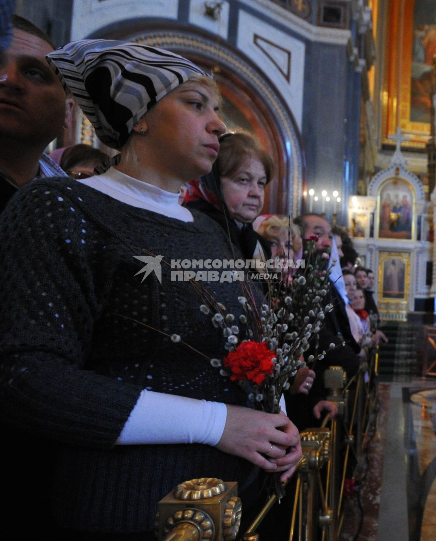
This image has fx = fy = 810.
Verify: the black headscarf on elderly woman at (x=218, y=207) has smaller depth from the camera than the black and white striped headscarf at (x=118, y=81).
No.

nearer the camera? the elderly woman at (x=236, y=191) or the red carnation at (x=250, y=362)
Answer in a sentence.
For the elderly woman at (x=236, y=191) versus the red carnation at (x=250, y=362), closer to the camera is the red carnation.

What distance is the spot at (x=36, y=235) from the camera at, in centimetres? Answer in a sentence.
The distance from the camera to the spot at (x=36, y=235) is 114.1 cm.

How far from the red carnation at (x=250, y=362) is the elderly woman at (x=236, y=191), in centimetres? Answer in a sentence.
As the crow flies, the elderly woman at (x=236, y=191) to the red carnation at (x=250, y=362) is 65.0 cm.

Please tell me the depth of the spot at (x=93, y=211) as seen from the camera. I need it in centimetres. Answer in a sentence.
The spot at (x=93, y=211) is at a depth of 119.2 cm.

What's the camera depth reading for the spot at (x=159, y=282), in centimetres? Answer in a sentence.
From the viewpoint of this photo, the spot at (x=159, y=282) is 119.7 cm away.

